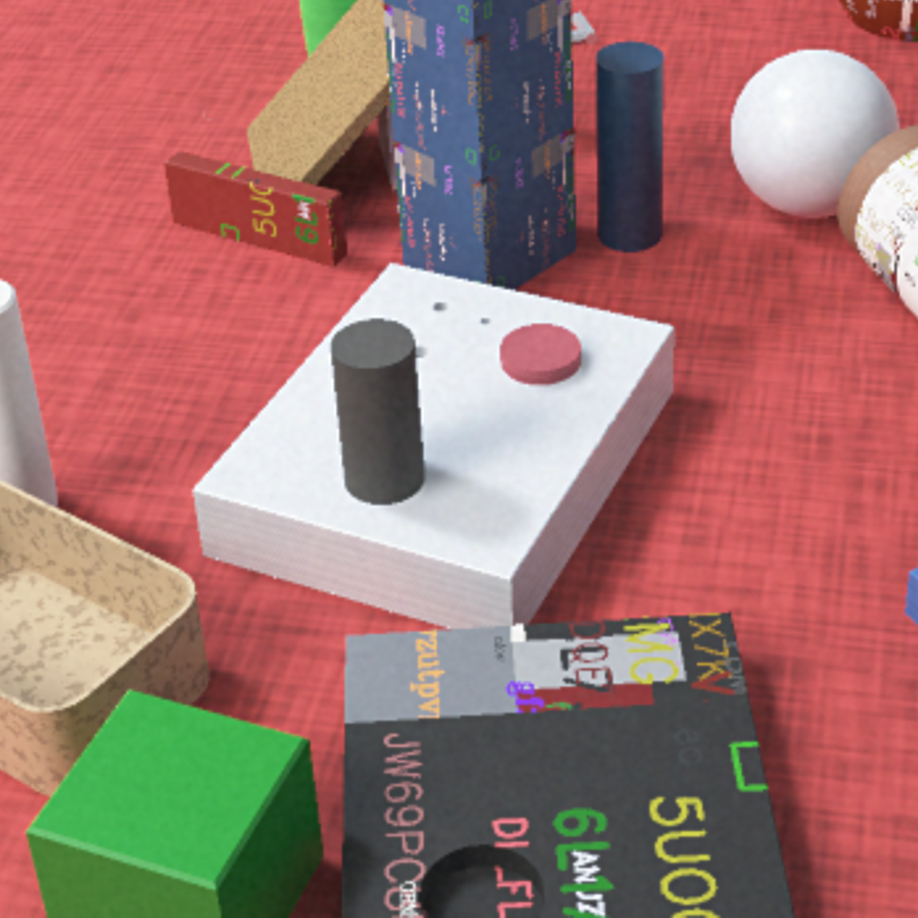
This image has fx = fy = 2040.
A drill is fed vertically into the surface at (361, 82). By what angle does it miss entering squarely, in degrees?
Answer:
46 degrees.
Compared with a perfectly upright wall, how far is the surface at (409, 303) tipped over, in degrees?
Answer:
90 degrees.
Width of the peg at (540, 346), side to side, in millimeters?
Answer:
28mm.
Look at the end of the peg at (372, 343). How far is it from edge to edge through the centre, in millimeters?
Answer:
26mm.
